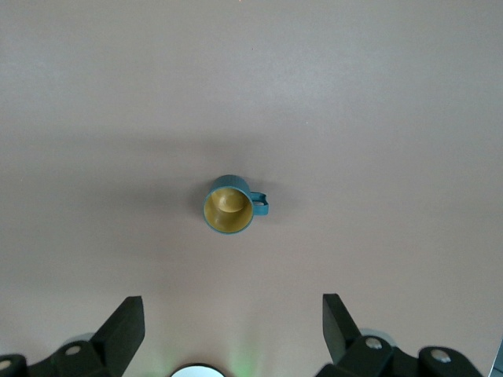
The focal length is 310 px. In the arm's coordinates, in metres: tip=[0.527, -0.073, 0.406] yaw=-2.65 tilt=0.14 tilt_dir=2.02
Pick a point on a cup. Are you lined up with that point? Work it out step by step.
Cup: at (231, 206)
Spot straight below the gripper: (246, 165)
Gap right in the picture ≈ -0.031 m
Gap up in the picture ≈ -0.077 m
Picture right, in the arm's axes = (cos(yaw), sin(yaw)) = (cos(-2.65), sin(-2.65)) = (-0.882, -0.472)
Picture up, in the arm's axes = (-sin(yaw), cos(yaw)) = (0.472, -0.882)
Move = gap right · picture right + gap up · picture up = -0.031 · (-0.882, -0.472) + (-0.077) · (0.472, -0.882) = (-0.009, 0.083) m
Target = tip + move = (0.527, -0.073) + (-0.009, 0.083) = (0.518, 0.010) m
Length of the move = √((-0.009)² + 0.083²) = 0.083 m
Lined up (within 0.02 m)? 0.083 ≥ 0.02, so no
